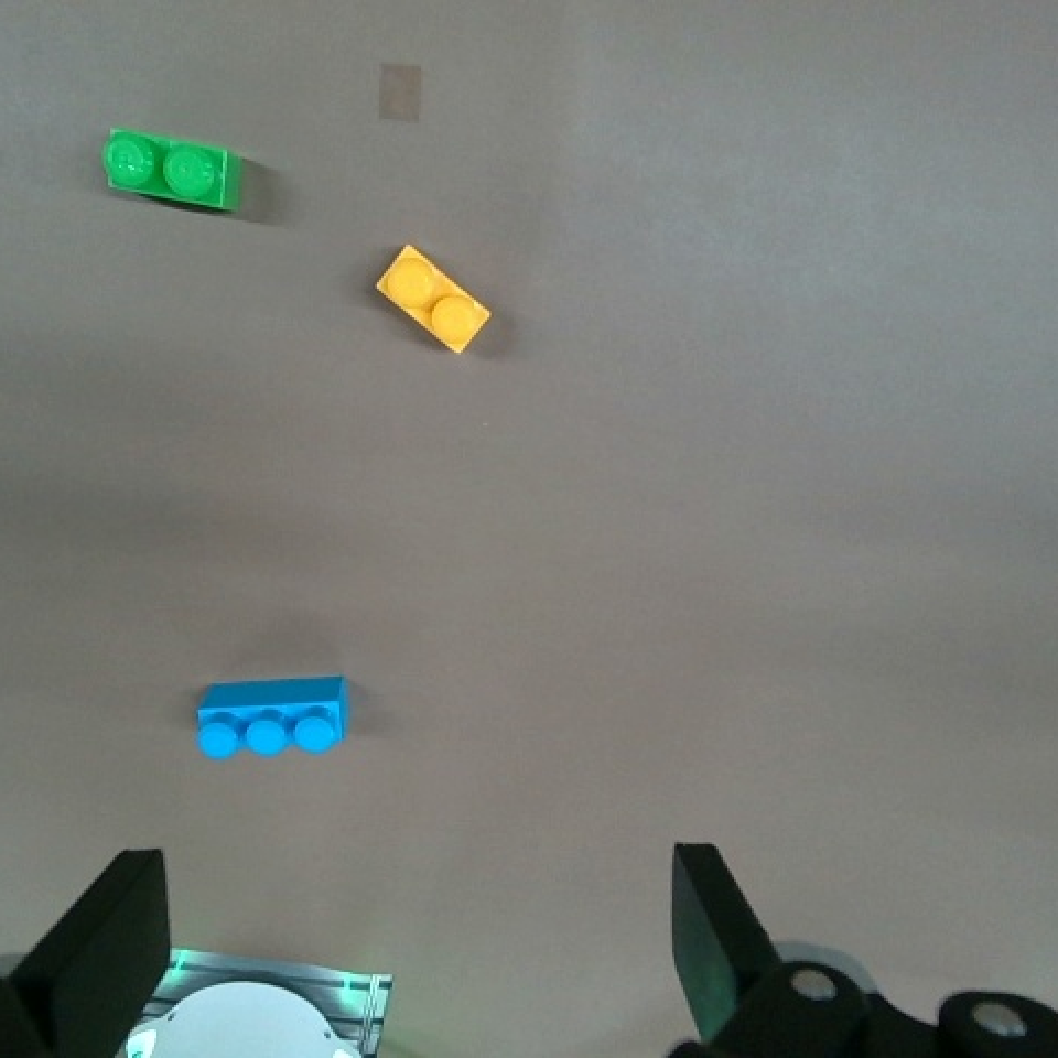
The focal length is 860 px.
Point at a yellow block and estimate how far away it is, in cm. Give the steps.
Location: (415, 285)
Endpoints: (392, 265), (475, 334)
Span in pixels = √((475 - 392)² + (334 - 265)²) = 108 px
True span ≈ 6.0 cm
Depth = focal length × true span / span in pixels = 860 × 6.0 / 108 = 47.8 cm
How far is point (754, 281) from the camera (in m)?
0.539
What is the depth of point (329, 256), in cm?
52.3
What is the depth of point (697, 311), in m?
0.543
